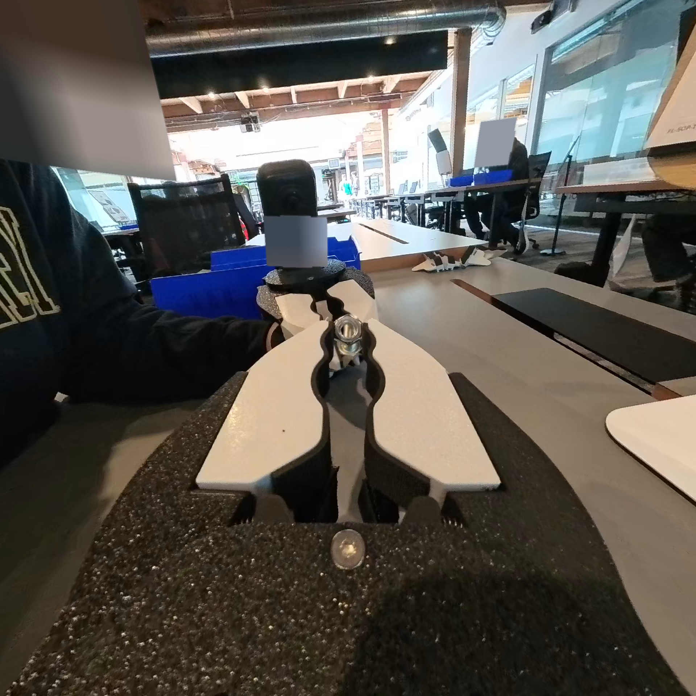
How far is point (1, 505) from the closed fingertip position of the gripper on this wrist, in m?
0.288

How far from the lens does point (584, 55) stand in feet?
12.440

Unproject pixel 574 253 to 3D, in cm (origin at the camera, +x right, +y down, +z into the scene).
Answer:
(248.6, -103.1, 320.1)

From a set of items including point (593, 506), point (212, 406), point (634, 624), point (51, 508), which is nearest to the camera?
point (634, 624)

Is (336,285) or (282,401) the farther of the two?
(336,285)

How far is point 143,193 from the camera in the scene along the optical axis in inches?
51.76

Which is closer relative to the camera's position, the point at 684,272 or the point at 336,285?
the point at 336,285

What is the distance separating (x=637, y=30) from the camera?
3217mm

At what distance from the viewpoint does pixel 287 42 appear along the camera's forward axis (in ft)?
11.958

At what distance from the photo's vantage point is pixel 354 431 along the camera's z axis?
0.236m

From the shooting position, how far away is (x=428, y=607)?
0.042 m

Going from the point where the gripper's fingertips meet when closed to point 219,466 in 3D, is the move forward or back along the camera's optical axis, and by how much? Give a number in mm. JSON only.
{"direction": "back", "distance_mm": 77}

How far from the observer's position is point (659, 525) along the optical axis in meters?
0.150

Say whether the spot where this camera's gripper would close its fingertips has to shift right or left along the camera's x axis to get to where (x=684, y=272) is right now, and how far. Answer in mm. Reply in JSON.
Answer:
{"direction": "right", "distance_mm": 1908}

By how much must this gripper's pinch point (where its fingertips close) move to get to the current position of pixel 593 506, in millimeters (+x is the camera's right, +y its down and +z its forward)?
(137, 99, 21)

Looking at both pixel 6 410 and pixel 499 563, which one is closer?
pixel 499 563

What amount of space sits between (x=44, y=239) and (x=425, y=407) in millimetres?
367

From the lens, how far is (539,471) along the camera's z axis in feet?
0.211

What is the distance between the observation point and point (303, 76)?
165.89 inches

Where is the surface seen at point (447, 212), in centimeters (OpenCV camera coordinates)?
(134.9, -183.8, 397.5)

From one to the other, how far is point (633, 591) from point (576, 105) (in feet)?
19.621

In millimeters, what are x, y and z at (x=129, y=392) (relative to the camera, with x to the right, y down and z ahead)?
(-226, 46, 303)

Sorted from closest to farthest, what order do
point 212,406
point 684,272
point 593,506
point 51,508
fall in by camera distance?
1. point 212,406
2. point 593,506
3. point 51,508
4. point 684,272

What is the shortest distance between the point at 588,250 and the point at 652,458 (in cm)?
413.9

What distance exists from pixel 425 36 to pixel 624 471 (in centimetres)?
599.3

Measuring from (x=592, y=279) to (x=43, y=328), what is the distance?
2.696 metres

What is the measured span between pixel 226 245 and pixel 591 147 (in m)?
5.078
